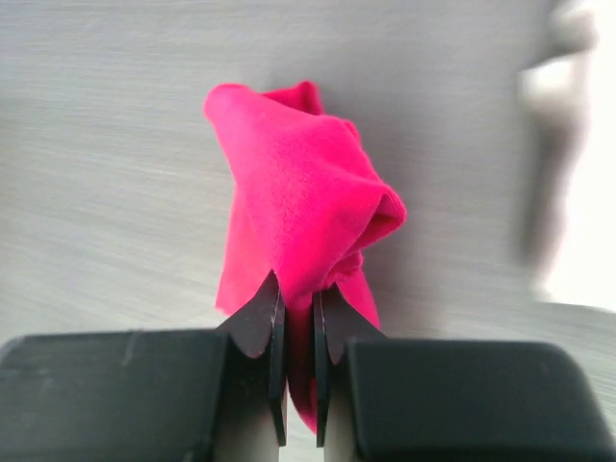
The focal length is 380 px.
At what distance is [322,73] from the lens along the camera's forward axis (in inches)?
12.51

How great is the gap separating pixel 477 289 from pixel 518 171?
9.2 cm

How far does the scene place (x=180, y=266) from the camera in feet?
1.22

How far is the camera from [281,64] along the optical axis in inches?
12.96

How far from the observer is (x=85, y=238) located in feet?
1.34

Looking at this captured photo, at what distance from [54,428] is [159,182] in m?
0.37

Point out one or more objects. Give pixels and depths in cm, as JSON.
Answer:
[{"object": "red t-shirt", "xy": [300, 197], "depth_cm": 12.0}]

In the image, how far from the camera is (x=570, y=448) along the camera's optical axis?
2.9 cm

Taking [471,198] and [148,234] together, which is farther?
[148,234]

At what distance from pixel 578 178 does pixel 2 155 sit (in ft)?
1.88

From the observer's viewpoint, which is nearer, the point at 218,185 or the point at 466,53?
the point at 466,53

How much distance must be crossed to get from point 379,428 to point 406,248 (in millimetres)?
277

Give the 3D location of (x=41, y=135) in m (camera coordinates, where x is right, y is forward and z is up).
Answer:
(-0.304, 0.423, 0.108)

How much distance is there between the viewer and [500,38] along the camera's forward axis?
0.902 ft

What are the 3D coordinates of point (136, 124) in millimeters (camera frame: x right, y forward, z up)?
(-176, 381, 108)

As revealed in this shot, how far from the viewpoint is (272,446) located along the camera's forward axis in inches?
3.22

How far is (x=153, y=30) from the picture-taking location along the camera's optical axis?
0.37 m

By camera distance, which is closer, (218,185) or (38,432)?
(38,432)
